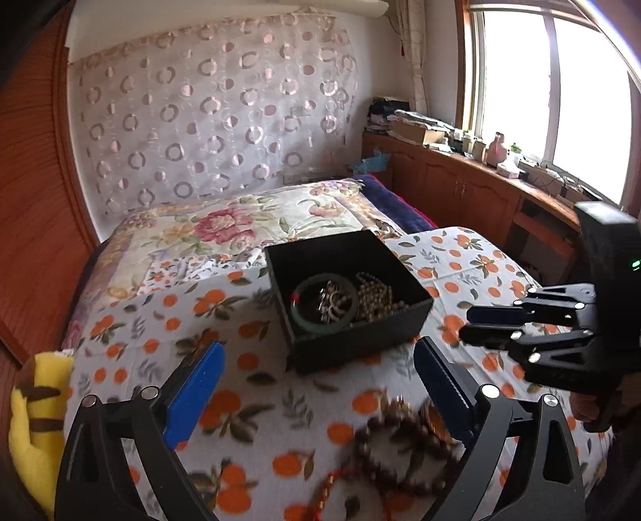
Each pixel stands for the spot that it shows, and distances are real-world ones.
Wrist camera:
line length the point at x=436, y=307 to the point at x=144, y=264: 36.2in
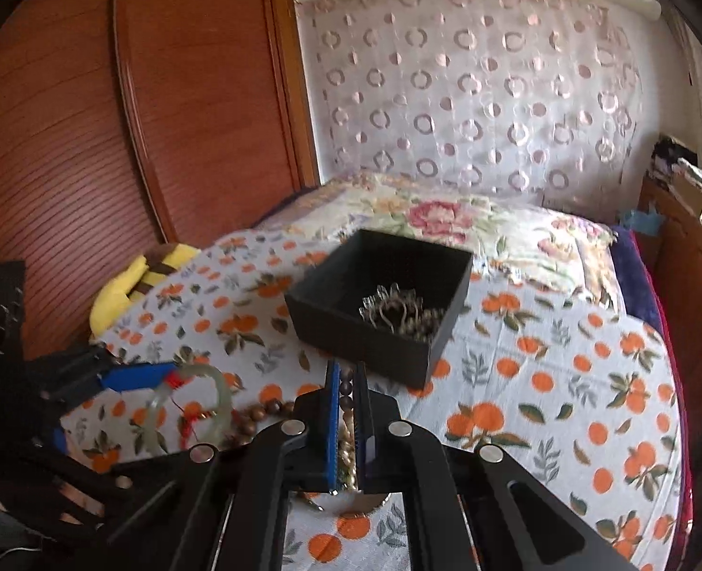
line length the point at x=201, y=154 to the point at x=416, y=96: 58.8in
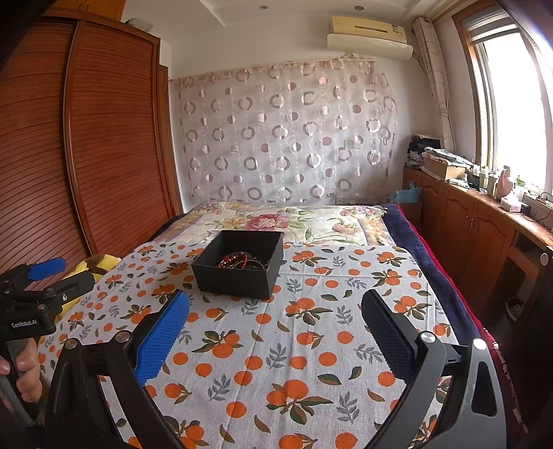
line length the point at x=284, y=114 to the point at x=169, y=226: 58.9in
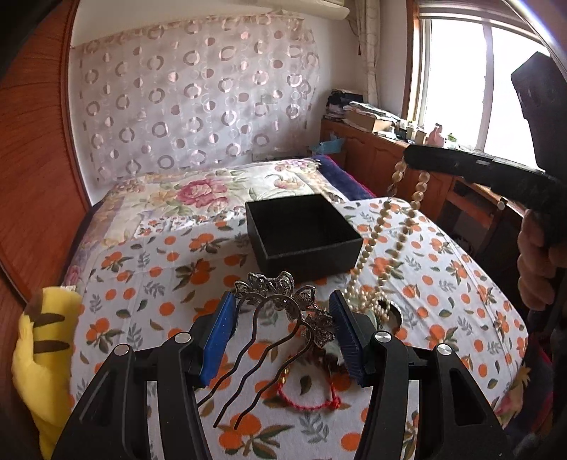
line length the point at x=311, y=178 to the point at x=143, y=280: 44.2in
